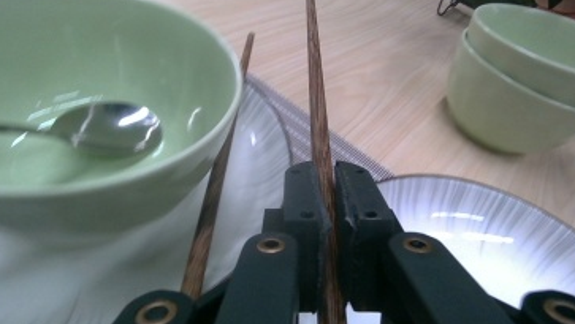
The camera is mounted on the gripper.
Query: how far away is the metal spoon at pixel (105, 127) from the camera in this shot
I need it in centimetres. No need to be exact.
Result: Roughly 17 cm.
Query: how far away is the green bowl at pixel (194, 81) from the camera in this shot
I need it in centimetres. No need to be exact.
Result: Roughly 18 cm.
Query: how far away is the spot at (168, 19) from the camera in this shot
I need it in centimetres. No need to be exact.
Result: Roughly 17 cm.
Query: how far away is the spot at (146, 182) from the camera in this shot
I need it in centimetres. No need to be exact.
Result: Roughly 10 cm.
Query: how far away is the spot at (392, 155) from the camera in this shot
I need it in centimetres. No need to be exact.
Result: Roughly 25 cm.
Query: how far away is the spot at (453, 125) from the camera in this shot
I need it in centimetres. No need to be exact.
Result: Roughly 29 cm.
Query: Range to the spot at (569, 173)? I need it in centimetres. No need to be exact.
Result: About 29 cm.
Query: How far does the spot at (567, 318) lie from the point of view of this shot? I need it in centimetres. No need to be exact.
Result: About 5 cm from the camera.
